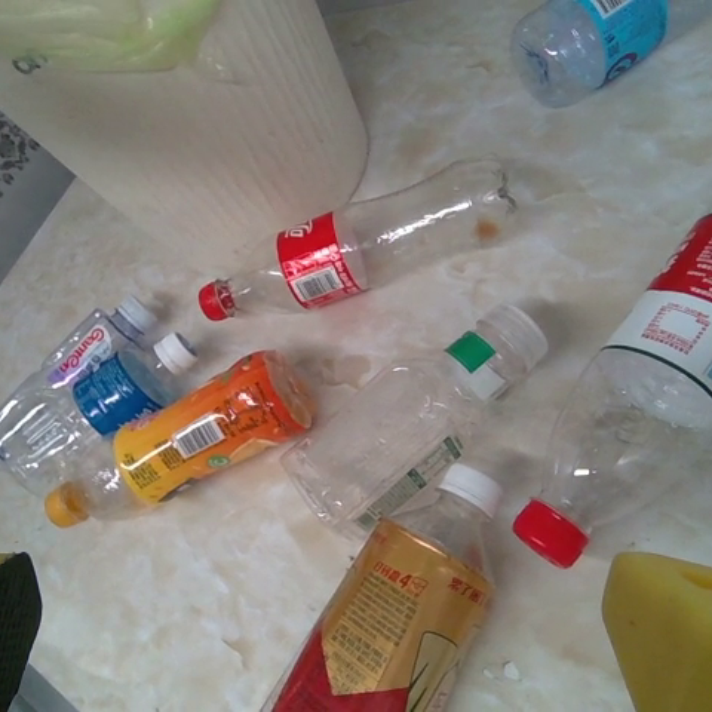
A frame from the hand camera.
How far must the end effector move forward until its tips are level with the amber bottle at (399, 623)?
Around 112 millimetres.
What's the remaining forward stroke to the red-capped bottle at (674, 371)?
Around 164 millimetres.
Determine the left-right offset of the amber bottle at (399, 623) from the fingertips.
Right by 36 millimetres.
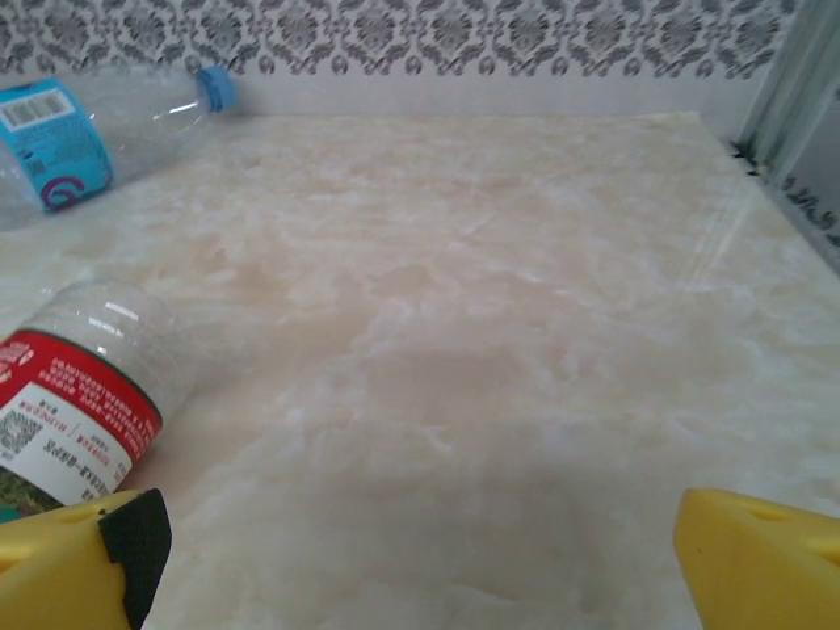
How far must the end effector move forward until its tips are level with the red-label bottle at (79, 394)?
Around 73 millimetres.
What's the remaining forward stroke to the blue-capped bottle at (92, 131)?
Around 272 millimetres.
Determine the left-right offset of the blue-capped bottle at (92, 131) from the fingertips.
Left by 205 millimetres.
